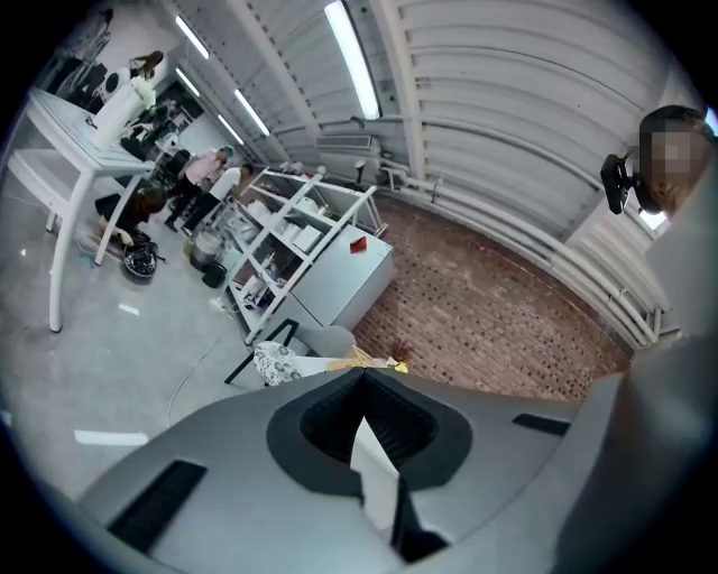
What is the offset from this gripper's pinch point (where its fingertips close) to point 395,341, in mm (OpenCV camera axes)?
(341, 532, 1583)

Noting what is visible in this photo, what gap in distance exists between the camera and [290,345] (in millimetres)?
1343

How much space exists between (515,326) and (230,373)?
101.93 inches

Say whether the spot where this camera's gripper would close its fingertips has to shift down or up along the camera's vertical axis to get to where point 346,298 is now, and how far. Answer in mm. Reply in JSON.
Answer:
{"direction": "down", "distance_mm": 56}

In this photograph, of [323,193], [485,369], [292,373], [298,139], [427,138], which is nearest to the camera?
[292,373]

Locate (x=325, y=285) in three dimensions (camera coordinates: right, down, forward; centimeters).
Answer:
(-30.6, 0.3, 143.3)

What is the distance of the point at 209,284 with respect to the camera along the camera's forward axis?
167.0cm

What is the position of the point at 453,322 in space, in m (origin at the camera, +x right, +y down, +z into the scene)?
(0.939, 0.382, 1.591)

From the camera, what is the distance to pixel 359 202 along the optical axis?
160.5 cm

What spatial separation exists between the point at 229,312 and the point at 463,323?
2537 millimetres

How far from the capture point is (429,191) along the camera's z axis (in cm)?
194.1

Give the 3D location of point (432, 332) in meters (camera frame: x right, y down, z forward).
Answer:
(0.718, 0.483, 1.619)

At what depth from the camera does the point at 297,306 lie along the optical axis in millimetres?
1439

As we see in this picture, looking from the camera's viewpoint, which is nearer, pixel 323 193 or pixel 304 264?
pixel 304 264

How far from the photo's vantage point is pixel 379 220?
79.95 inches

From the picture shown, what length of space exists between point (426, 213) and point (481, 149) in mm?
1047

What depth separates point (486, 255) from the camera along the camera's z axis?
171.9cm

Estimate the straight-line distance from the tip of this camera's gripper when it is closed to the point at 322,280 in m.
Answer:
1.396

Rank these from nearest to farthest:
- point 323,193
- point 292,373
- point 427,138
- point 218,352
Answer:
point 292,373, point 218,352, point 427,138, point 323,193

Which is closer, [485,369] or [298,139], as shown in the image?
[485,369]

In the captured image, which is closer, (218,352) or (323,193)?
(218,352)

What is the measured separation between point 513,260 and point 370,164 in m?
2.231

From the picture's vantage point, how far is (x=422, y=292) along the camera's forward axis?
5.902ft

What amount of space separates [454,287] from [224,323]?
7.958ft

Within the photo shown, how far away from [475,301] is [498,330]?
389 mm

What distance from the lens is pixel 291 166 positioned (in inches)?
101.99

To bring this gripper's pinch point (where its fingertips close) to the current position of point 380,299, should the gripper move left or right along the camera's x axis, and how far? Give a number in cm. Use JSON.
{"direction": "right", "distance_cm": 20.9}
